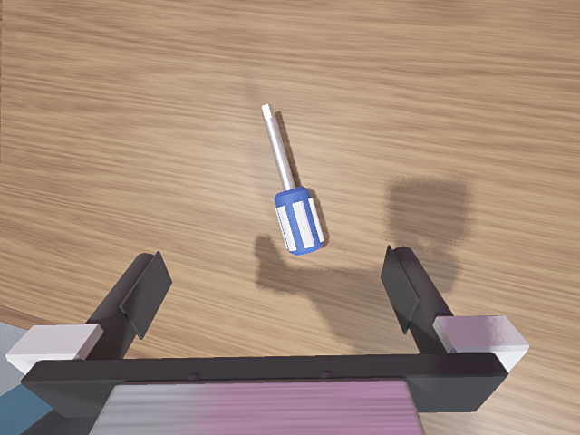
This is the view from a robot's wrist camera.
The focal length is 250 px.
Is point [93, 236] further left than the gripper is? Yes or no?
Yes.

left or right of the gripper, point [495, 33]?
Right.

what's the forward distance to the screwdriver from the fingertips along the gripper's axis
Approximately 6.4 centimetres.

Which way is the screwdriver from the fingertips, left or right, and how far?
0.9 centimetres right.

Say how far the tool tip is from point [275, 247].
Approximately 8.9 centimetres.

